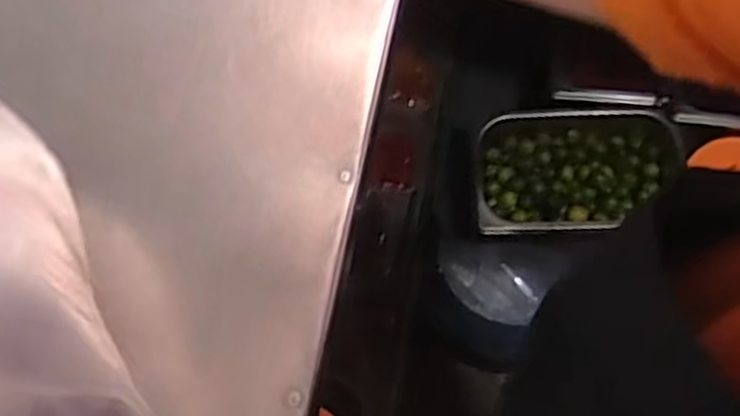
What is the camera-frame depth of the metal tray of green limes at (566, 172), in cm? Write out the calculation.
Edge pixels: (474, 172), (683, 162)
Actual size across the line of sight ≈ 26.1 cm
Apparent size = √((683 − 474)² + (172 − 162)²) = 209 px
Focal length ≈ 790 px
Depth = focal length × actual size / apparent size = 790 × 26.1 / 209 = 98.7 cm
